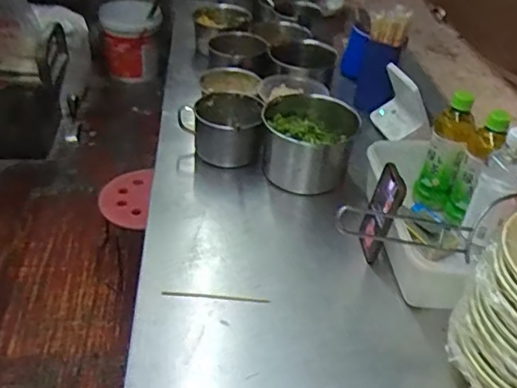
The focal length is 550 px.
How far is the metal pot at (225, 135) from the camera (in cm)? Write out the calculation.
Opposite edges: (177, 123), (262, 123)
True size ~ 16.0 cm
Apparent size = 262 - 177 = 85 px
Distance from the camera = focal length * true size / apparent size = 550 * 16.0 / 85 = 103.5 cm
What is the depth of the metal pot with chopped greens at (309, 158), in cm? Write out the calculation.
Opposite edges: (311, 94), (311, 195)
True size ~ 19.0 cm
Apparent size = 195 - 94 = 101 px
Distance from the camera = focal length * true size / apparent size = 550 * 19.0 / 101 = 103.5 cm
